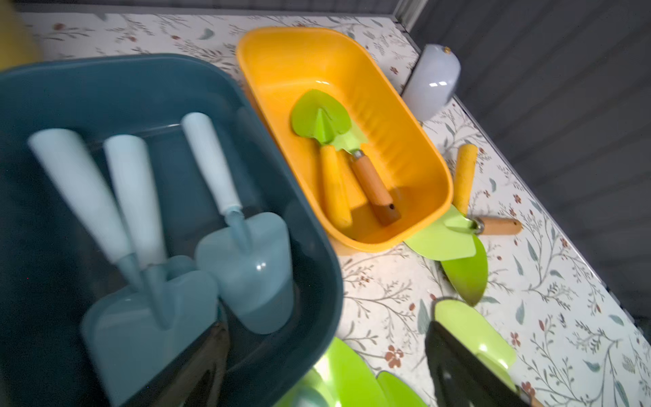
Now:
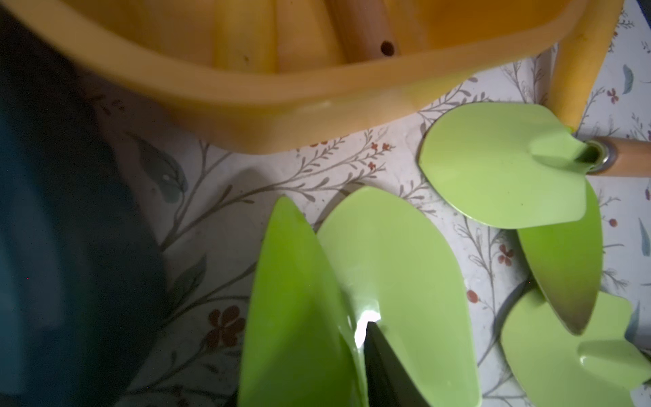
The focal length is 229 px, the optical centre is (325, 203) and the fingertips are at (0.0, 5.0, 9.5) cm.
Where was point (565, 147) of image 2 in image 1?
[462, 222]
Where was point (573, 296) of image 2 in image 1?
[471, 290]
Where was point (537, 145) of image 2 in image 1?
[448, 222]
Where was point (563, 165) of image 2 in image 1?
[463, 230]
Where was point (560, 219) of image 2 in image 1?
[464, 255]
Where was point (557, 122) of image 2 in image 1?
[457, 211]
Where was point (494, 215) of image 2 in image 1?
[433, 254]
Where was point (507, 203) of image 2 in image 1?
[437, 249]
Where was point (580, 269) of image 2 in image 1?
[474, 278]
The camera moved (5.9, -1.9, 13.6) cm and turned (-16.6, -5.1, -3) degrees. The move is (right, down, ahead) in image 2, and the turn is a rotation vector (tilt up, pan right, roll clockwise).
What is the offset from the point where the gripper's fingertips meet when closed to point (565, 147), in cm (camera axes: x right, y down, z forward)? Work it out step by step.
Match in image 1: (462, 222)
Lens distortion: small
Corrected for the turn = (462, 222) rotated by (16.6, 5.1, 3) degrees = (494, 162)
Parallax in x = 494 - 565 = -71 px
Pixels from centre = 494 - 325 = 169 px
Depth = (focal length * move right - pixels from centre * move ahead) / parallax = (229 * 5.9 - 169 * 13.6) / (-71) = (1351.1 - 2298.4) / (-71) = -947.3 / (-71) = 13.3 cm
Right of the camera ~ 14.0 cm
Down from the camera ~ -3.1 cm
Offset = (right, down, depth) - fingertips = (14.0, -3.1, 13.3) - (0.0, 5.0, 9.5) = (14.0, -8.1, 3.8) cm
Would the fingertips close on that exact spot? no
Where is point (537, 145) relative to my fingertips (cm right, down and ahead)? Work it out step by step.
Match in image 1: (448, 222)
Lens distortion: small
Corrected for the turn = (448, 222) rotated by (16.6, 5.1, 3) degrees = (478, 162)
Parallax in x = 478 - 537 = -59 px
Pixels from centre = 478 - 325 = 153 px
Depth = (focal length * move right - pixels from centre * move ahead) / parallax = (229 * 5.9 - 153 * 13.6) / (-59) = (1351.1 - 2080.8) / (-59) = -729.7 / (-59) = 12.4 cm
Right of the camera ~ 11.6 cm
Down from the camera ~ -3.0 cm
Offset = (right, down, depth) - fingertips = (11.6, -3.0, 12.4) - (0.0, 5.0, 9.5) = (11.6, -8.0, 2.9) cm
Would the fingertips close on that exact spot? no
